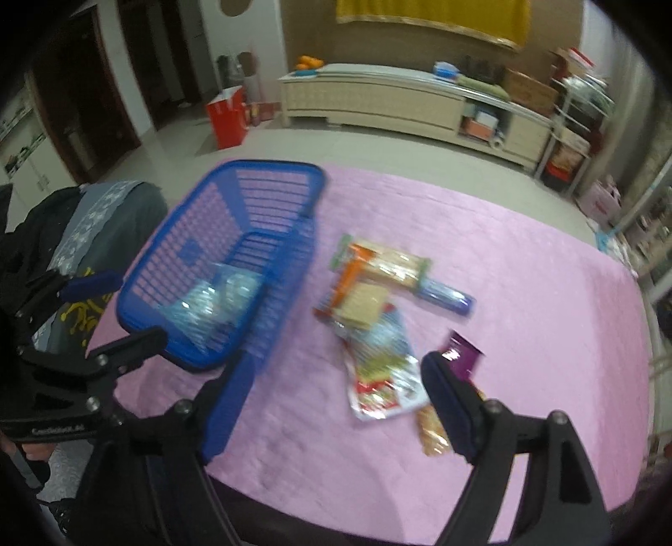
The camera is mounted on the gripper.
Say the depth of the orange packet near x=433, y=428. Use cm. 24.3 centimetres
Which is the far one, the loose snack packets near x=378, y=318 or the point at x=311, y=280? The point at x=311, y=280
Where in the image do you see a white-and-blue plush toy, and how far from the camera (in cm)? Not in view
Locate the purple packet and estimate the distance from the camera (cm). x=462, y=353, 28.9 centimetres
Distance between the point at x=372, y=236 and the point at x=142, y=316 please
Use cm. 34.1 centimetres
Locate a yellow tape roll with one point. Yellow tape roll not found
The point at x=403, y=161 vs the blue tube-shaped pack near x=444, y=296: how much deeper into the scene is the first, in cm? 92.2 centimetres
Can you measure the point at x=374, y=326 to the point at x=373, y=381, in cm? 6.5 centimetres
